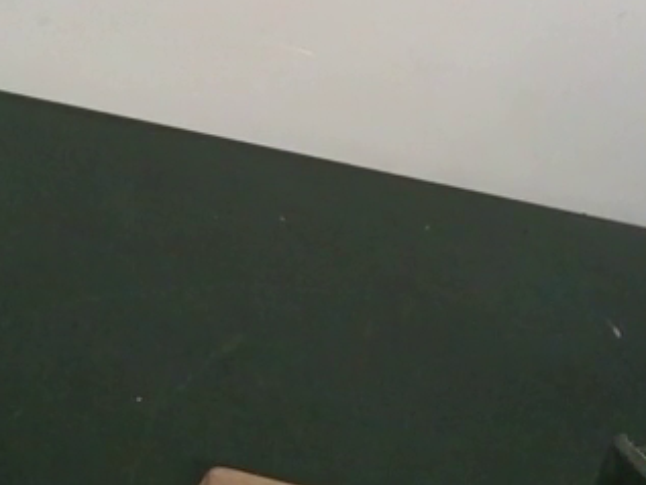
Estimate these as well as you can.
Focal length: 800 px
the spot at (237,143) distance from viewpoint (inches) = 26.1
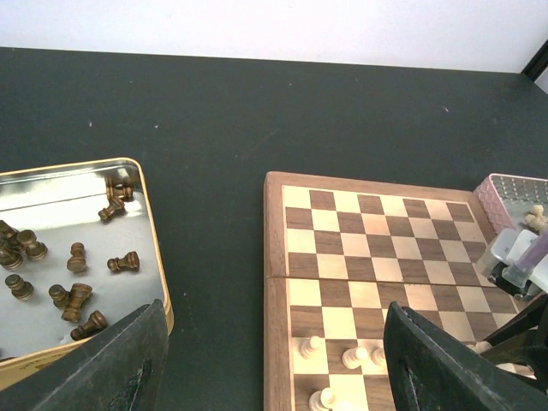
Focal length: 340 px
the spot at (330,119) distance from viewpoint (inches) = 21.3
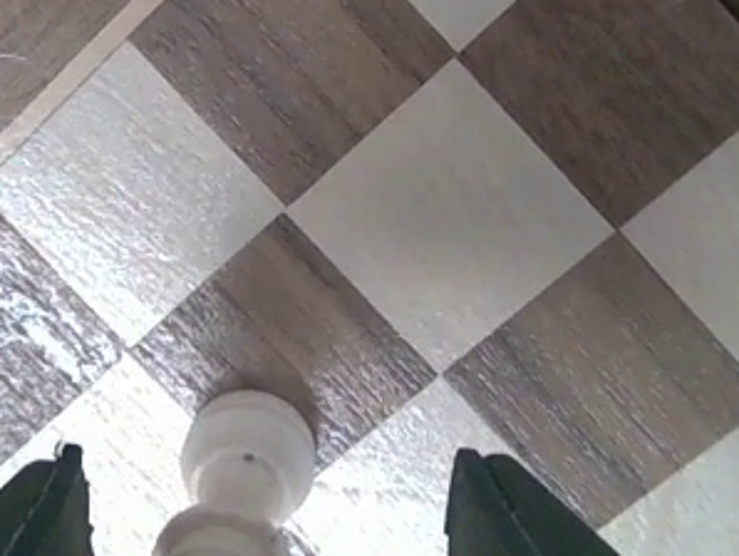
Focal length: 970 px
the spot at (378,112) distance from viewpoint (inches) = 4.9
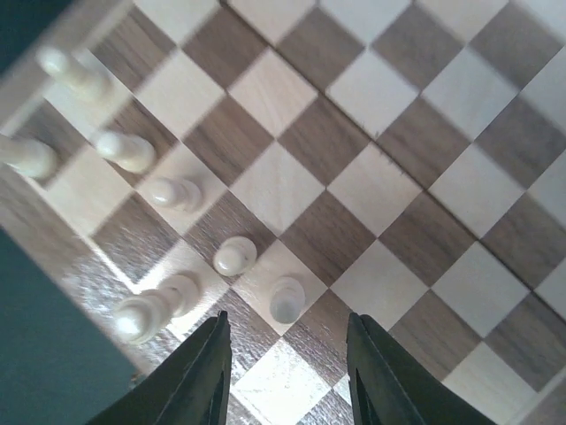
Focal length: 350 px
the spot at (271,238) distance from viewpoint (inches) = 5.9
